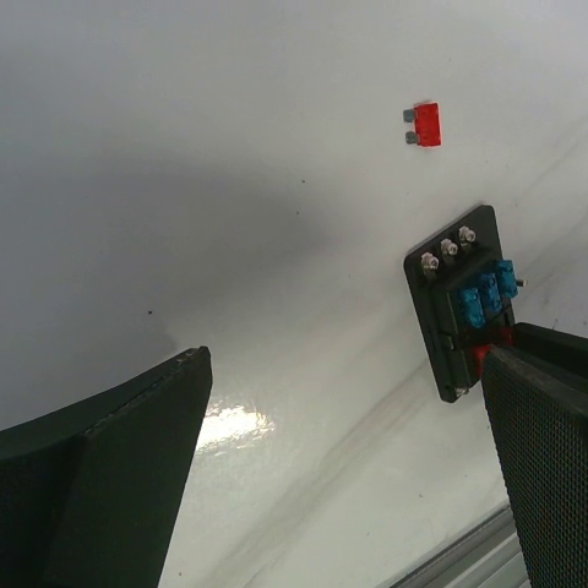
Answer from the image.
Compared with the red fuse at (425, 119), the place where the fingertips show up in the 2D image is lower.
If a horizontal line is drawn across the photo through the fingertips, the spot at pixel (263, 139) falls above it.
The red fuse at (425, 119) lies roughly 125 mm from the fingertips.
